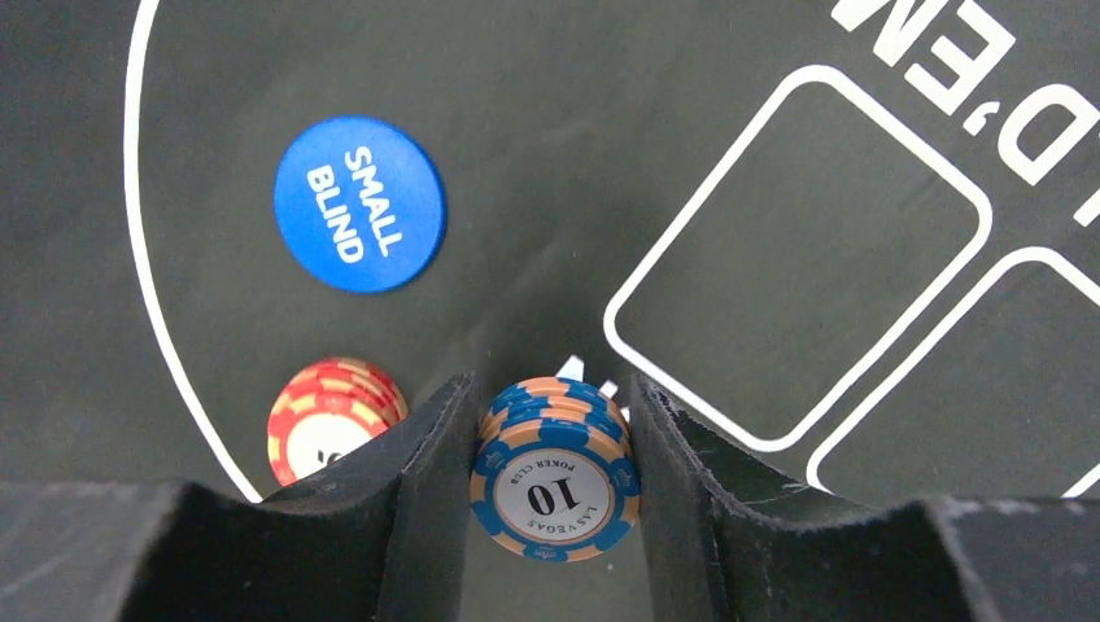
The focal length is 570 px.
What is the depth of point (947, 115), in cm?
14.5
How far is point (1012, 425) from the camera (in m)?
0.165
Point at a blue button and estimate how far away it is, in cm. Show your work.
Pixel: (361, 200)
Opposite edges: (359, 117), (359, 292)
Size in the image = 292 − 117 = 175 px
True size ≈ 4.8 cm
Distance from the camera = focal length × true size ÷ size in the image = 570 × 4.8 ÷ 175 = 15.6 cm
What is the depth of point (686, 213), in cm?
15.5
